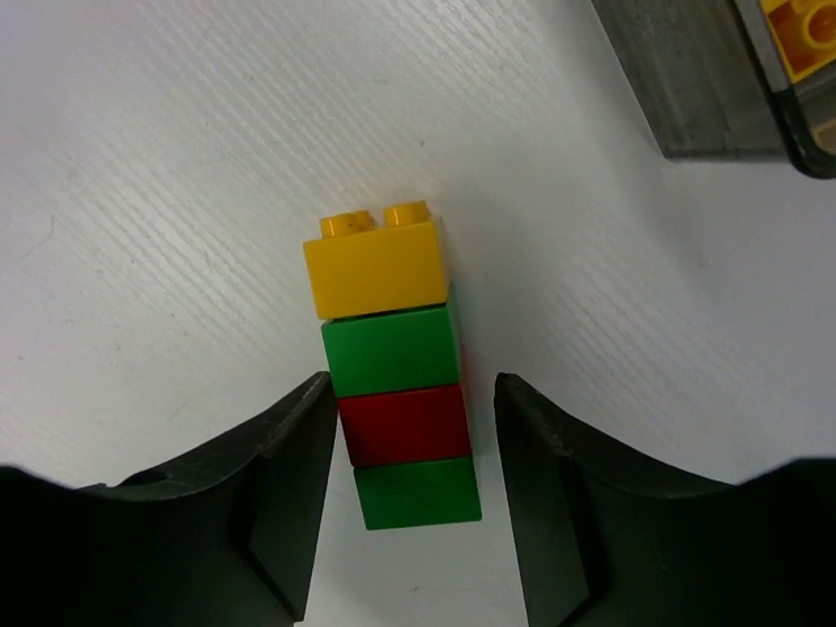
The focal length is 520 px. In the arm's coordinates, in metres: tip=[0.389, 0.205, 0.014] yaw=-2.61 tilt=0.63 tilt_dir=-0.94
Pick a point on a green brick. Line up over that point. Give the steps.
Green brick: pixel (425, 493)
Going straight down, the gripper lands at: (413, 383)
Gap right in the image ≈ 0.004 m
Gap up in the image ≈ -0.021 m
Image right, in the arm's axes = (cos(yaw), sin(yaw)) = (cos(-2.61), sin(-2.61)) = (-0.862, -0.507)
Image up, in the arm's axes = (-sin(yaw), cos(yaw)) = (0.507, -0.862)
Move = gap right × image right + gap up × image up = 0.004 × (-0.862, -0.507) + (-0.021) × (0.507, -0.862) = (-0.014, 0.016) m
Goal = tip + move = (0.389, 0.205) + (-0.014, 0.016) = (0.375, 0.221) m
Length of the move = √((-0.014)² + 0.016²) = 0.021 m
Already lined up (within 0.02 m)? 0.021 ≥ 0.02, so no
